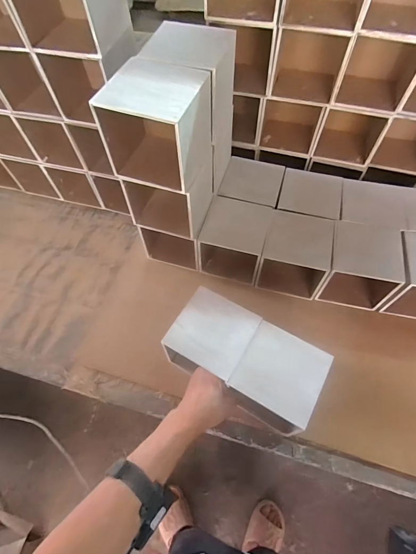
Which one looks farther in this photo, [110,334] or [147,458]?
[110,334]

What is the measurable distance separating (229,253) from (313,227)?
165 millimetres

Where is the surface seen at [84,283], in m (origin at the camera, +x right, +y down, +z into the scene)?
(-0.254, 0.013, 0.645)

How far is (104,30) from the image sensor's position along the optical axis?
0.432 meters

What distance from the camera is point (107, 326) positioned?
59.6 centimetres

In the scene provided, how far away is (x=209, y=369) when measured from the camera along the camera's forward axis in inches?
17.01

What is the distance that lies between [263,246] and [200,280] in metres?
0.156

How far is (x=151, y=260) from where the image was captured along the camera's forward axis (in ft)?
2.141

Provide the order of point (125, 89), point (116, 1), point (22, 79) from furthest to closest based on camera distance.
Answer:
point (22, 79)
point (116, 1)
point (125, 89)

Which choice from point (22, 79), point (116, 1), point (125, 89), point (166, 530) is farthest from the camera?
point (166, 530)

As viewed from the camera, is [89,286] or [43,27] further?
[89,286]

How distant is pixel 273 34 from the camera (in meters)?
0.484

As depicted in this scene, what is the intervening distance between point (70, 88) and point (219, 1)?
0.994 feet

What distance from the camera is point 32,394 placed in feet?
4.165

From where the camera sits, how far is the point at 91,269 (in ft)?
2.165

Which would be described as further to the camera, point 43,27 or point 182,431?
point 43,27

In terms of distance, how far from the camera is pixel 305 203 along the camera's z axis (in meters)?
0.583

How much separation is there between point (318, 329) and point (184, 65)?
50.3cm

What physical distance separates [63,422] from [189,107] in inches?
50.00

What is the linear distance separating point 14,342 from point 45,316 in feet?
0.224

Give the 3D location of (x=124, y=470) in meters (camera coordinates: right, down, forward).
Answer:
(-0.095, 0.219, 0.355)

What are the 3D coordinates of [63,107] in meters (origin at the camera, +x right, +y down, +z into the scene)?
(-0.247, -0.290, 0.534)

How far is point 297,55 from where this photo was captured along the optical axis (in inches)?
23.47
